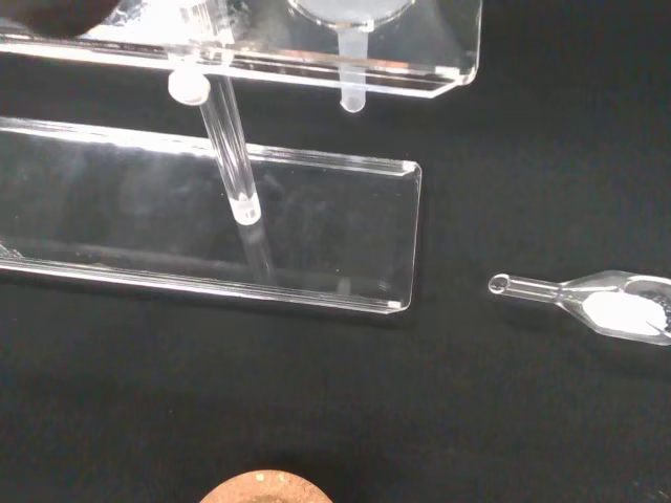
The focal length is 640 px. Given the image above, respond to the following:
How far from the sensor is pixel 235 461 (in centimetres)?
32.3

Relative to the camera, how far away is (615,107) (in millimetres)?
415

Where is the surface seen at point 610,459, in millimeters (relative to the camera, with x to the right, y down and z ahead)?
(137, 104, 325)

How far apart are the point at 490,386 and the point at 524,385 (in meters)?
0.018

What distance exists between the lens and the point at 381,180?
15.36 inches

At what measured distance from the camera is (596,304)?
0.349 metres

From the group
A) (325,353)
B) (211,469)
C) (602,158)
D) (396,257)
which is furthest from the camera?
(602,158)

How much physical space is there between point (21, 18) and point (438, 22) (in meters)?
0.127

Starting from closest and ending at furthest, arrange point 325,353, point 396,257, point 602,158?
1. point 325,353
2. point 396,257
3. point 602,158

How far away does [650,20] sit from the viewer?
447 mm

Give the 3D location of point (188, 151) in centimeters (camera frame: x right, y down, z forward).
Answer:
(-9.3, -6.3, 39.7)

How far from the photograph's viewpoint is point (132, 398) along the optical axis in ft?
1.103

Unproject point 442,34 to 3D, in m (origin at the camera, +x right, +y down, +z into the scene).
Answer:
(0.032, -0.068, 0.199)

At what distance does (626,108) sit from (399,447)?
26.1cm

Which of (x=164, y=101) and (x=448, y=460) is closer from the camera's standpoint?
(x=448, y=460)

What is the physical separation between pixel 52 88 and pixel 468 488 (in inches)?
13.74

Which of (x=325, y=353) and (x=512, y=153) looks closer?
(x=325, y=353)

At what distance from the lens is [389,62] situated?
196 millimetres

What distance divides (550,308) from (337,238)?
126 mm

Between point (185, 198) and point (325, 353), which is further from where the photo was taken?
point (185, 198)

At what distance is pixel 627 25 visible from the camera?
444 mm

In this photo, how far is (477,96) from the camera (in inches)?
16.48

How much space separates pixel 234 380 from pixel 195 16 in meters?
0.198
